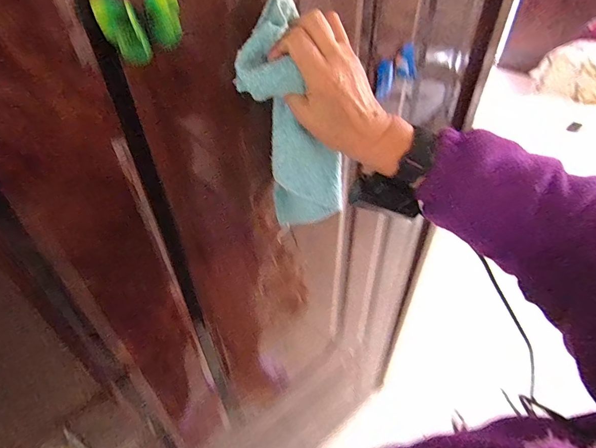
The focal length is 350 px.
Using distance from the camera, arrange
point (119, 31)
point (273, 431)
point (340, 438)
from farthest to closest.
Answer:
1. point (273, 431)
2. point (340, 438)
3. point (119, 31)

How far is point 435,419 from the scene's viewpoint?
77.6 cm

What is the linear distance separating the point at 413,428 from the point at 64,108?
35.66 inches

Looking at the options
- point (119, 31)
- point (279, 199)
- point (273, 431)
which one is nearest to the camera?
point (119, 31)

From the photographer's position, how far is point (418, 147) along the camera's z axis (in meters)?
0.331

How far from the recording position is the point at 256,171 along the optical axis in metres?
0.418

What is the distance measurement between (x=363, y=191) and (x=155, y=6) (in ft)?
0.795

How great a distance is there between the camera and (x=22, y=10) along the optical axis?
194 millimetres

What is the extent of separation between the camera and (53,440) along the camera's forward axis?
40.1cm

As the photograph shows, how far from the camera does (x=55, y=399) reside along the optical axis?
1.242ft

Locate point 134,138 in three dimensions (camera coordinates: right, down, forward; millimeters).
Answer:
(-140, -74, 285)

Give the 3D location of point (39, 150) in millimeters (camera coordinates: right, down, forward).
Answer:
(-191, -55, 244)

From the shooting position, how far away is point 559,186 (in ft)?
1.020

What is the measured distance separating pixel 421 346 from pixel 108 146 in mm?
999

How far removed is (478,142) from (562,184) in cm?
7.7

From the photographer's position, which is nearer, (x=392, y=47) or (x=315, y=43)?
(x=315, y=43)

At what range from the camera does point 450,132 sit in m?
0.332

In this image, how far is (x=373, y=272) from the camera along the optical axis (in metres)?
0.825

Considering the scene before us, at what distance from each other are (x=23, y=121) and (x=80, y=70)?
52 millimetres

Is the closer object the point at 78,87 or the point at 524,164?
the point at 78,87

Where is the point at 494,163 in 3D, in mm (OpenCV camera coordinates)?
(168, -55, 310)

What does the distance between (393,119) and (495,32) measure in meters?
0.419

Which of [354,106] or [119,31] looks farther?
[354,106]
